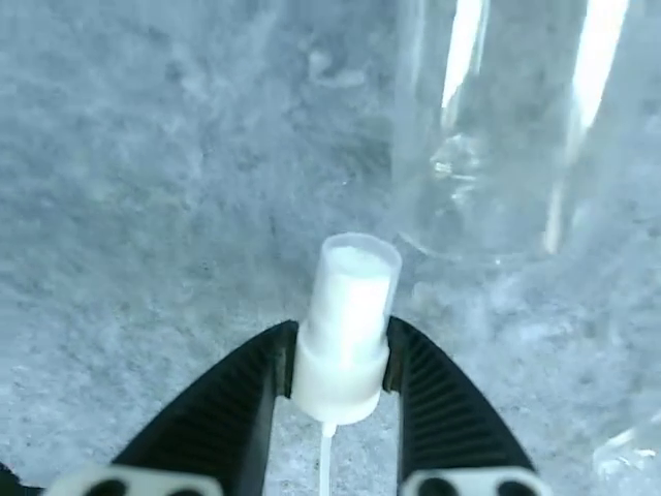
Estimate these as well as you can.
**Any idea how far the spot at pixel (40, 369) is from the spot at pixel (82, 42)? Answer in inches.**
4.7 inches

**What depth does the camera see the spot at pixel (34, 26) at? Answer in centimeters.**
10.7 centimeters

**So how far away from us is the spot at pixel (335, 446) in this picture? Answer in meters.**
0.177 meters

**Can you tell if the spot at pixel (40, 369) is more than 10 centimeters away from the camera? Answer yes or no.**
yes

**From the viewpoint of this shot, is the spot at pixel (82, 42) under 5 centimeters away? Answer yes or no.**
no

